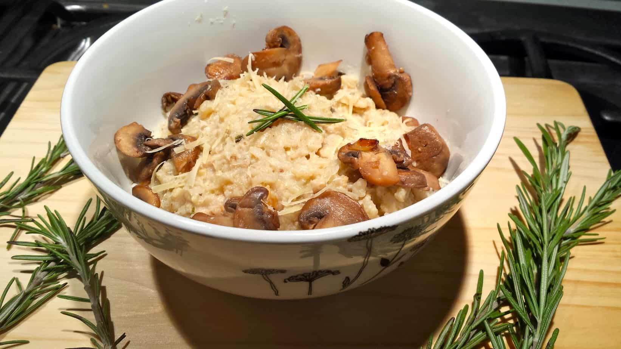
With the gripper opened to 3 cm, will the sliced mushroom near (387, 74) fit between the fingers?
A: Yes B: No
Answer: A
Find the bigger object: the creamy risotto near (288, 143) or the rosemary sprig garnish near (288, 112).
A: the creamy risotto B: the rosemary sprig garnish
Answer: A
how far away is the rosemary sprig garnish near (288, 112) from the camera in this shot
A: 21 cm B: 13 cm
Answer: A
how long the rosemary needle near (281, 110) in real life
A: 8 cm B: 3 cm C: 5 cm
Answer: B
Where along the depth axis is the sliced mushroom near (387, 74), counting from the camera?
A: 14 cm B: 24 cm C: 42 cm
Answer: B
